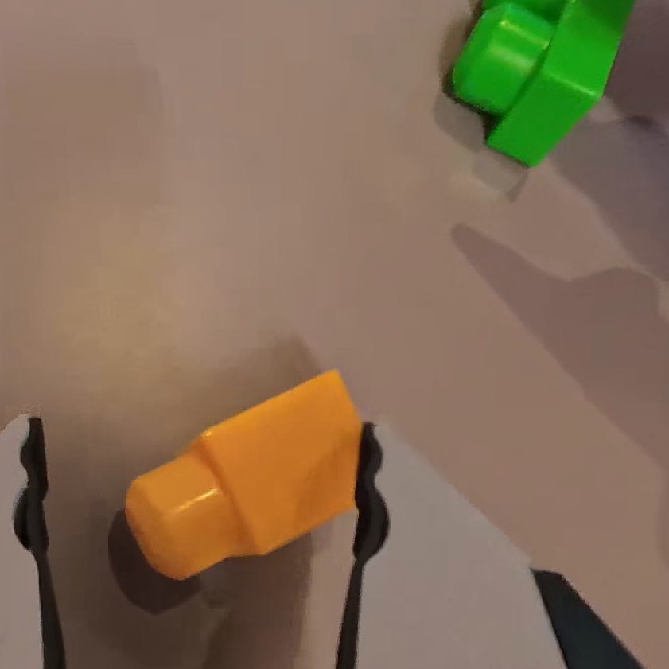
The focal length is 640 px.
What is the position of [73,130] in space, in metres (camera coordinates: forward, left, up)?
(0.186, 0.075, 0.055)

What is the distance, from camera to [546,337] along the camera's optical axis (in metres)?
0.233

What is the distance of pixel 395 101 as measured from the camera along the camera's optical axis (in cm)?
23.8

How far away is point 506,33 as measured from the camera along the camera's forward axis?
0.226 metres

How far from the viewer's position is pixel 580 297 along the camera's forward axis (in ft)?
0.803

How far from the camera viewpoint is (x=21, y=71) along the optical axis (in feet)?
0.608

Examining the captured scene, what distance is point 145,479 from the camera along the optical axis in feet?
0.454

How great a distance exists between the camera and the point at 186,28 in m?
0.213

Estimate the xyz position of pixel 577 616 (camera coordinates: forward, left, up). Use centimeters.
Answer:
(8.5, -3.1, -3.7)

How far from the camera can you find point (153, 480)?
13.7 centimetres

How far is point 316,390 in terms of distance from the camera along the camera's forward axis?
15.2 cm
